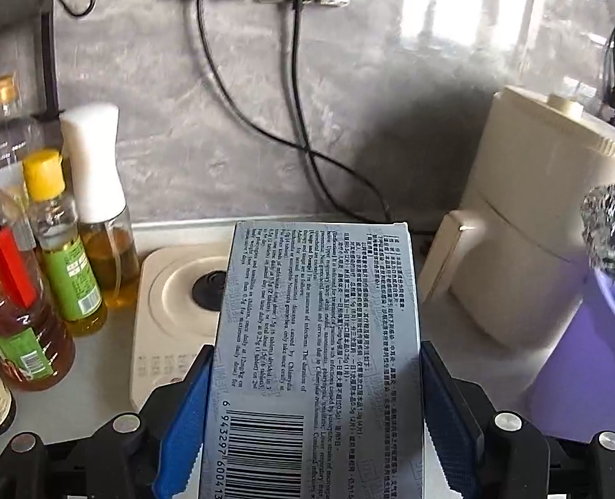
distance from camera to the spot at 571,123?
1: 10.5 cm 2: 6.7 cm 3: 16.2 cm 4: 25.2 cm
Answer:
4
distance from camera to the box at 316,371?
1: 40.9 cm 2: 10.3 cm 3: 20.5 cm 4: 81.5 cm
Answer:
2
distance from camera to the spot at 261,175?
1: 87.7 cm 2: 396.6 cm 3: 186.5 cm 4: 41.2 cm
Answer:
4
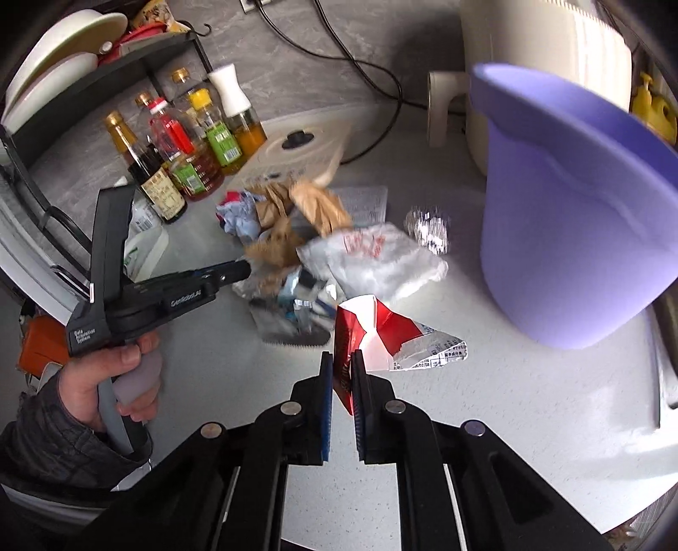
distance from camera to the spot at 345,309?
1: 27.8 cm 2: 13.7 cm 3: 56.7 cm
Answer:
2
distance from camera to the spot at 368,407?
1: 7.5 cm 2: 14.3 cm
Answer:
1
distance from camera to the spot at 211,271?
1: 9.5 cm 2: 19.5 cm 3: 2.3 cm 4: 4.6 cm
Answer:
2
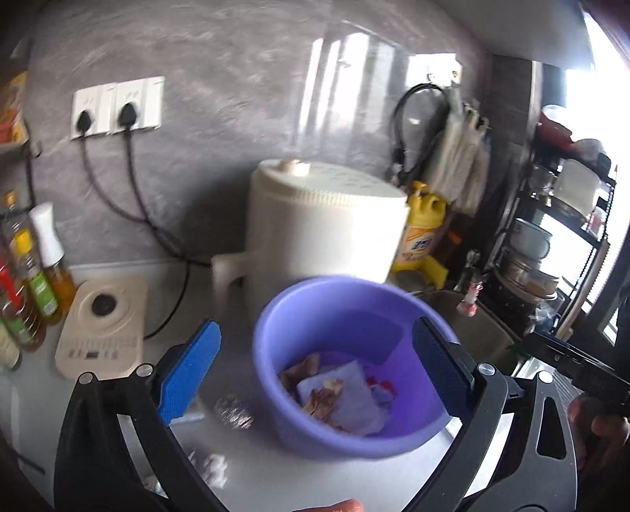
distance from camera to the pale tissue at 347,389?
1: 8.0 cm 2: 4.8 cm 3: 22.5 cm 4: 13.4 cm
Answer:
3
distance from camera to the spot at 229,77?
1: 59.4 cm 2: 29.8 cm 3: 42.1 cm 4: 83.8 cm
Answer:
2
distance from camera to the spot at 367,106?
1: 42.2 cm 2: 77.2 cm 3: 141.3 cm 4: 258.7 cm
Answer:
1
